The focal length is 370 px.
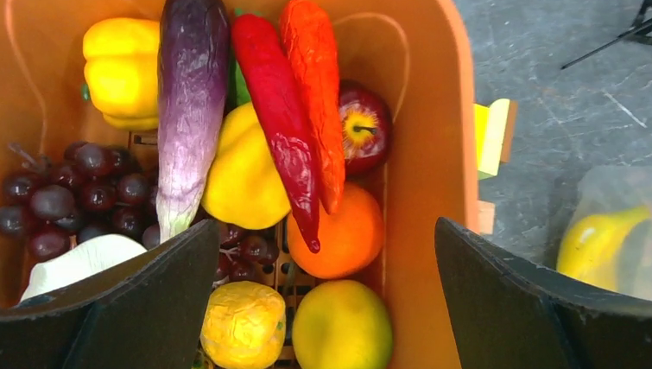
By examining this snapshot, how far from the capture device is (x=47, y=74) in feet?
0.806

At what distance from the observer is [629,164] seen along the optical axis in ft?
1.371

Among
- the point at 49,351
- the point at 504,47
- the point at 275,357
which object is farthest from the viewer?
the point at 504,47

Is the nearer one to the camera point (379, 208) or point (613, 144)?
point (379, 208)

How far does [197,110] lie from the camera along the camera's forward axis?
0.225 m

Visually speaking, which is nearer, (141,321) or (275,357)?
(141,321)

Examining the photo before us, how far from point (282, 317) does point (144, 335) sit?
0.184 metres

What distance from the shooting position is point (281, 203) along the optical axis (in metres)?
0.262

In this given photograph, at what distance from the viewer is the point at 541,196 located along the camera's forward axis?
1.283ft

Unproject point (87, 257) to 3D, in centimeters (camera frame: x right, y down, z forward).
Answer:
(-14.0, 4.2, 21.9)

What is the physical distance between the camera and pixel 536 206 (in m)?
0.388

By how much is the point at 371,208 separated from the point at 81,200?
18.6 centimetres

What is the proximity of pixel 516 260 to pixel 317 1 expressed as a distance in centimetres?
21.2

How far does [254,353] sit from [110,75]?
20.3cm

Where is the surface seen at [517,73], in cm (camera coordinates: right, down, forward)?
(21.2, -12.3, 40.7)

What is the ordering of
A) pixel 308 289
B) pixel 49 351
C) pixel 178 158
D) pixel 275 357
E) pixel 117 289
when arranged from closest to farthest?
pixel 49 351 < pixel 117 289 < pixel 178 158 < pixel 275 357 < pixel 308 289

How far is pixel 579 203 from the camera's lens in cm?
39.6

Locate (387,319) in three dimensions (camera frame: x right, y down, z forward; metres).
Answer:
(0.043, 0.095, 0.263)

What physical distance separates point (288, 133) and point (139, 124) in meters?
0.133

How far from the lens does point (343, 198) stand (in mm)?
257

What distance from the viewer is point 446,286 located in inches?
5.21

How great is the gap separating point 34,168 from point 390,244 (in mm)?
236
